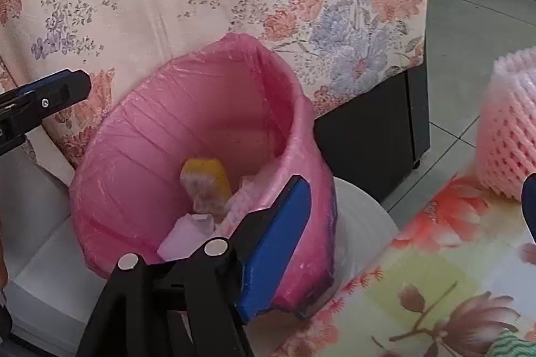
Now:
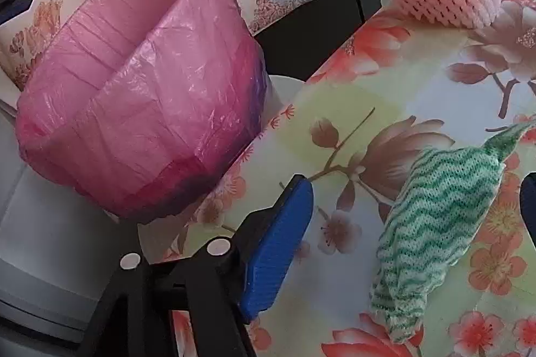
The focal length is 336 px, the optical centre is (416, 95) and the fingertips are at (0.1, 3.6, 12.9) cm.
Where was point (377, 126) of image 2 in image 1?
[458, 298]
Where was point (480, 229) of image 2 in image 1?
out of view
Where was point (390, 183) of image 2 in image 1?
[467, 346]
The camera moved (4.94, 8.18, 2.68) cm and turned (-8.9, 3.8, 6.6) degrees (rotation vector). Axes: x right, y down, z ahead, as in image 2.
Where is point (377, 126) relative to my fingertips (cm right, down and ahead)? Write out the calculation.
Match in image 1: (458, 298)
Lens distortion: too large to triangulate
Depth ≈ 18.4 cm
Right of the camera = (x - centre x) · depth / focal length = (377 - 416) · 18.4 / 336 = -2.1 cm
Down from the camera = (y - centre y) · depth / focal length = (126 - 95) · 18.4 / 336 = 1.7 cm
Offset = (right, down, depth) - fingertips = (-2.1, 1.7, 18.4) - (0.1, 3.6, 12.9) = (-2.2, -1.9, 5.5) cm
If I closed now, would that point be between the fingertips? no
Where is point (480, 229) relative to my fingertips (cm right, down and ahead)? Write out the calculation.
Match in image 1: out of view, so can't triangulate
Depth ≈ 14.5 cm
Right of the camera ≈ 2.9 cm
Down from the camera ≈ 6.2 cm
Offset = (right, down, depth) - fingertips = (2.9, 6.2, 14.5) - (0.1, 3.6, 12.9) = (2.8, 2.6, 1.6) cm
If I closed now, would that point be between the fingertips? no
